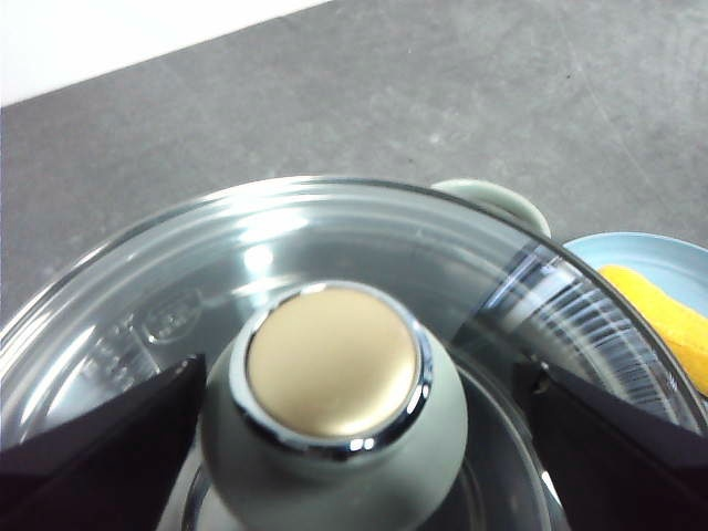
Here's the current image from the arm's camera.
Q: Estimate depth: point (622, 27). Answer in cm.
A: 59.8
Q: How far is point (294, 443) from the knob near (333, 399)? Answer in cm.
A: 1.2
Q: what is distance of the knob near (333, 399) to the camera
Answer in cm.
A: 10.7
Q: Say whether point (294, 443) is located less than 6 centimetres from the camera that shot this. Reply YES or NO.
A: NO
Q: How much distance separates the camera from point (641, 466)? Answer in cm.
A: 8.3
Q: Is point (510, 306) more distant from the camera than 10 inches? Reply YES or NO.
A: NO
